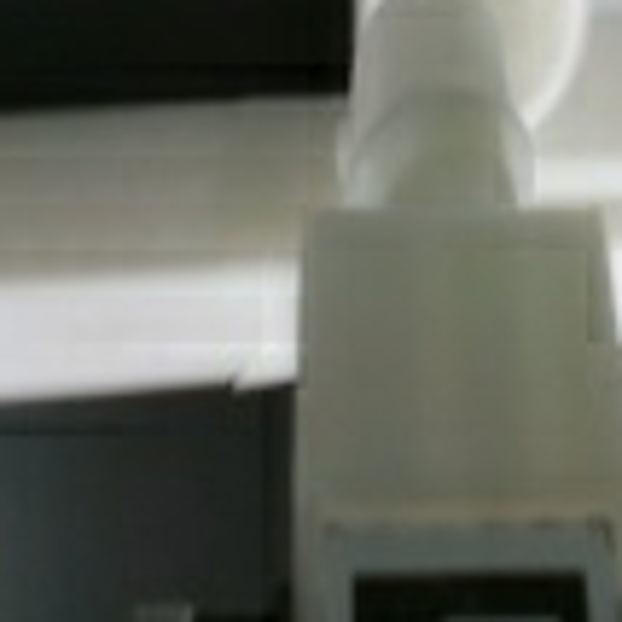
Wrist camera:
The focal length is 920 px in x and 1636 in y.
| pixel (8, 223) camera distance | 208mm |
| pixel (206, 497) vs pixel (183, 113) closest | Pixel (183, 113) |
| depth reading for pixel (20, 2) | 207mm |
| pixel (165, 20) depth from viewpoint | 207mm |
